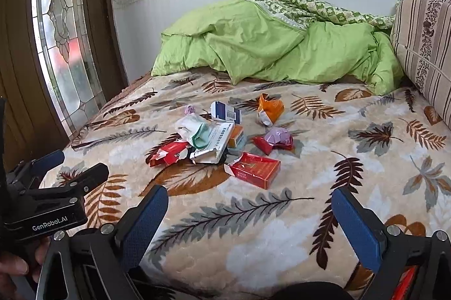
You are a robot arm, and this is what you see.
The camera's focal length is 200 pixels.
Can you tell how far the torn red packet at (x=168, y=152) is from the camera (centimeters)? About 34.1 cm
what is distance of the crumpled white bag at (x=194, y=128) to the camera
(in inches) About 13.4 in
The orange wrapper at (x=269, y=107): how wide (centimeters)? About 6.2 cm
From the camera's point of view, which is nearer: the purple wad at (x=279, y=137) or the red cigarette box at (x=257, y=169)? The red cigarette box
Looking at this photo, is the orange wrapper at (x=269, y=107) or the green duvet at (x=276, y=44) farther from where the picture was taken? The green duvet
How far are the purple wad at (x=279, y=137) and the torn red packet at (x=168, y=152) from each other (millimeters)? About 217 mm
